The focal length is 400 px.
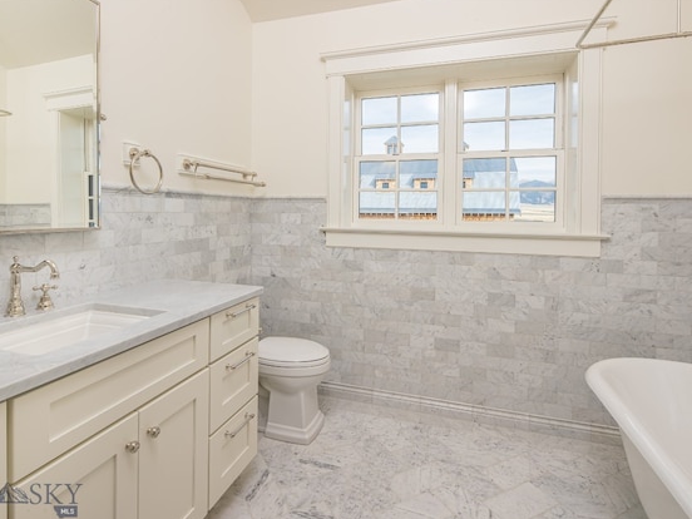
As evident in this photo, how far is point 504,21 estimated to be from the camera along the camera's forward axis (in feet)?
7.75

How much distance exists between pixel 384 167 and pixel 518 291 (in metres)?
1.19

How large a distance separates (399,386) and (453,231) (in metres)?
1.06

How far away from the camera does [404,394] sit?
8.64 feet

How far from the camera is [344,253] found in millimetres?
2699

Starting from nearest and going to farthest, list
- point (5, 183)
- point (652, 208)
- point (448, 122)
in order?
1. point (5, 183)
2. point (652, 208)
3. point (448, 122)

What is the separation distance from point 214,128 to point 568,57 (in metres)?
2.10

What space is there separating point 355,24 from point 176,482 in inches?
106

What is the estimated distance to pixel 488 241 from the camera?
8.04ft

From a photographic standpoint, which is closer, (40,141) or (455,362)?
(40,141)

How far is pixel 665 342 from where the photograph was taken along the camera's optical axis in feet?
7.31

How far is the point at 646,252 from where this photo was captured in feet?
7.28

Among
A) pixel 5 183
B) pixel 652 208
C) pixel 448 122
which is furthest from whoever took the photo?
pixel 448 122

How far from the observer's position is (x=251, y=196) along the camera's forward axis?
9.31 ft

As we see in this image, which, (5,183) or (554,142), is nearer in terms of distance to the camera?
(5,183)

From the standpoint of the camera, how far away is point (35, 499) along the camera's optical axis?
84cm

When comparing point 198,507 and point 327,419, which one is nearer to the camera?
point 198,507

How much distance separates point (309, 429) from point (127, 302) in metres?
1.26

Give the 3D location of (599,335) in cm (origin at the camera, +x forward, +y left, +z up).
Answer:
(230, -142, -42)

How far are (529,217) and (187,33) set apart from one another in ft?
7.45

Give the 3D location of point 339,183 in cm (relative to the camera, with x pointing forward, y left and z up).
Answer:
(267, 5, 50)

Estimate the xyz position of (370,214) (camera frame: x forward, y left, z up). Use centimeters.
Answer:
(285, -17, 31)

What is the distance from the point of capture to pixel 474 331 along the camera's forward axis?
2492 mm
